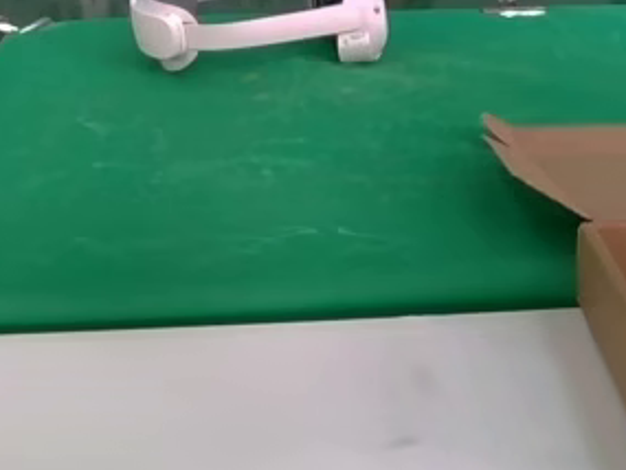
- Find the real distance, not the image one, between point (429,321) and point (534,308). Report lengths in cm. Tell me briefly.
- The Euclidean distance from point (429,321) to point (534,308) measures 6.5 centimetres.
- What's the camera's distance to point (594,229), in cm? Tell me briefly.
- The camera sees point (594,229) at a depth of 49.3 centimetres.
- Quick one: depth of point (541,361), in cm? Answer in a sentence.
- Relative to the camera, point (541,361) sits at a depth of 48.1 centimetres.
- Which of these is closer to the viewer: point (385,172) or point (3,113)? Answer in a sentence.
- Comparing how far point (385,172) and point (3,113) are from the camera, the nearer is point (385,172).
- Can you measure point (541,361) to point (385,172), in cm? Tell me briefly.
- Between point (541,361) and point (385,172), the distance is 22.5 centimetres.
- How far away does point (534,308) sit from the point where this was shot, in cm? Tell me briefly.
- The camera depth at point (534,308) is 52.2 centimetres.
